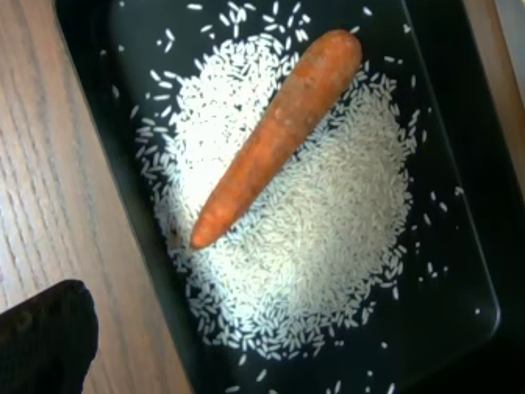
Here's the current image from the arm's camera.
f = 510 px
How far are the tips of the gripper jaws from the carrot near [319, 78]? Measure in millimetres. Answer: 164 millimetres
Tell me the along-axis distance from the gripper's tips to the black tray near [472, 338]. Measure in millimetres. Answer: 145 millimetres
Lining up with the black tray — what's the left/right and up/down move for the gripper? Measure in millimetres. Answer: Right by 85 millimetres / down by 175 millimetres
